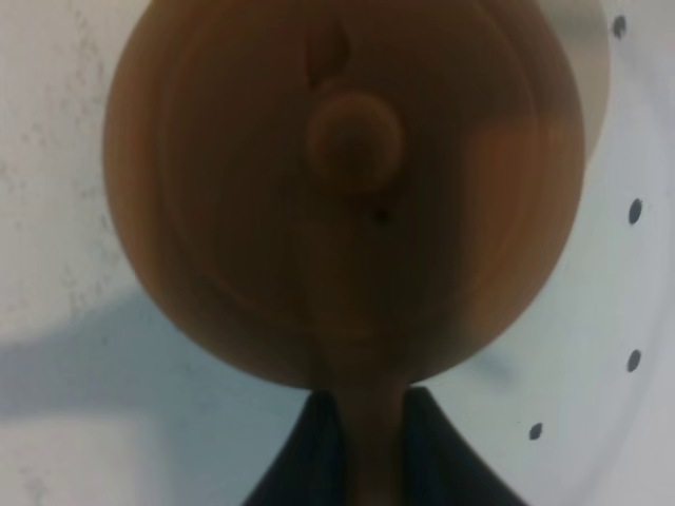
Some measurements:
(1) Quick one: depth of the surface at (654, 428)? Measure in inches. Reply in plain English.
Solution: The estimated depth of the surface at (654, 428) from the camera is 13.3 in.
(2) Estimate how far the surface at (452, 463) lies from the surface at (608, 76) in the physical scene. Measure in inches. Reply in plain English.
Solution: The surface at (608, 76) and the surface at (452, 463) are 8.3 in apart.
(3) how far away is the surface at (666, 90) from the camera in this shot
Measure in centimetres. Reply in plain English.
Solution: In camera coordinates, the surface at (666, 90) has a depth of 27.6 cm.
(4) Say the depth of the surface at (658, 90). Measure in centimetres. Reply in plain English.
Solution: From where the picture was taken, the surface at (658, 90) is about 27.3 cm away.
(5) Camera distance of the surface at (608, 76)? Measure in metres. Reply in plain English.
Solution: The surface at (608, 76) is at a depth of 0.251 m.
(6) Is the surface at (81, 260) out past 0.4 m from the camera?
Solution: No
